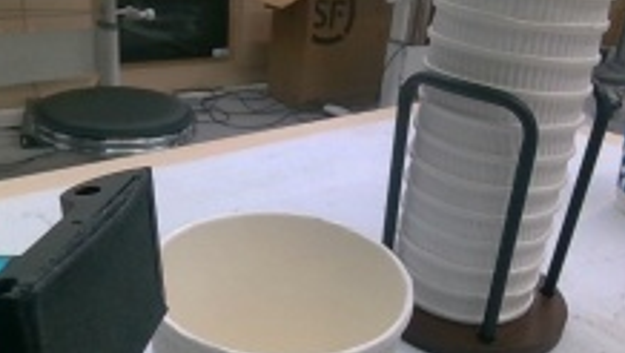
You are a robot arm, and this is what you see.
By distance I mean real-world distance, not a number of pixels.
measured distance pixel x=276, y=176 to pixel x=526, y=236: 234 mm
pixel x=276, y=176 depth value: 480 mm
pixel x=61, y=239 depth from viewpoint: 78 mm
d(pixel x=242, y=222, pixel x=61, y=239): 128 mm
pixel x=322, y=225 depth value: 207 mm
